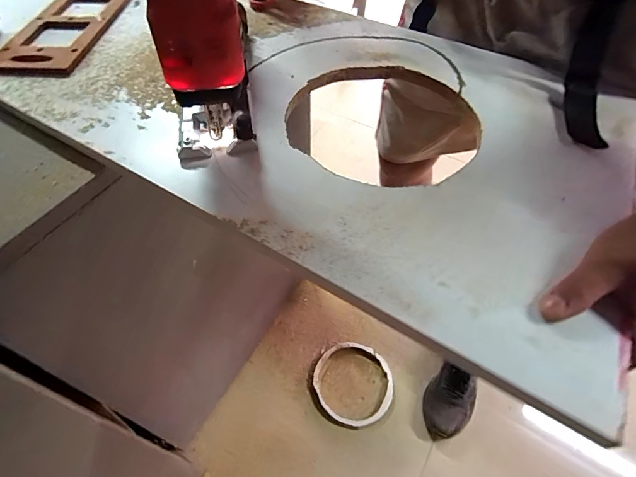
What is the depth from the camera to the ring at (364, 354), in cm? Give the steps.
Edge pixels: (352, 342), (352, 429)
Physical size across the line of sight ≈ 22.2 cm
Apparent size = 429 - 342 = 87 px
Focal length ≈ 380 px
Distance = focal length × physical size / apparent size = 380 × 22.2 / 87 = 97.0 cm
